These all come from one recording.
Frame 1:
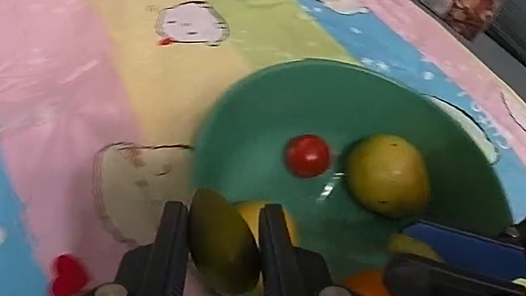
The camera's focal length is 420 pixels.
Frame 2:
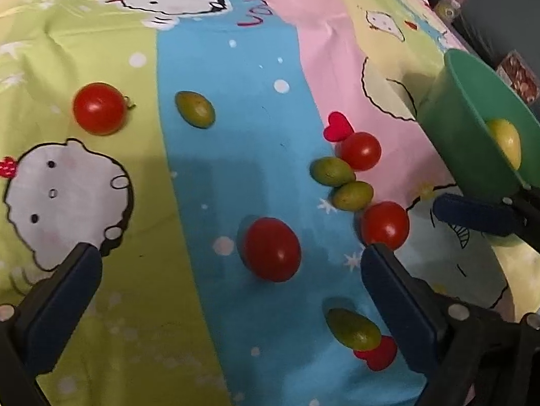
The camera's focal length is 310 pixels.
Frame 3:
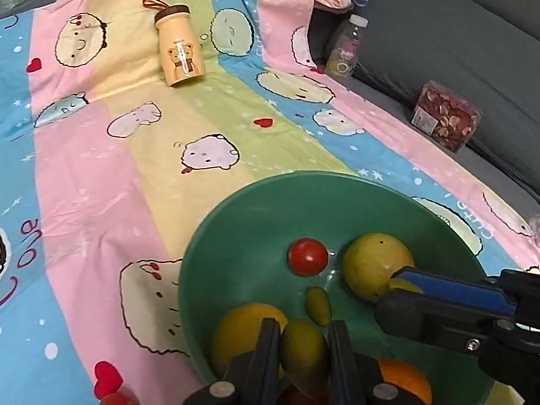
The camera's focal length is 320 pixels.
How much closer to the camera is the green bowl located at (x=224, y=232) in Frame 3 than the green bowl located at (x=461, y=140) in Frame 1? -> 5.9 centimeters.
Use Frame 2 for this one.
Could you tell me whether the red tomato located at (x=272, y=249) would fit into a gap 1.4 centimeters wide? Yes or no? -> No.
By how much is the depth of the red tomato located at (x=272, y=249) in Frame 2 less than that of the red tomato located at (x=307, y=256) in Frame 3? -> 11.4 centimeters.
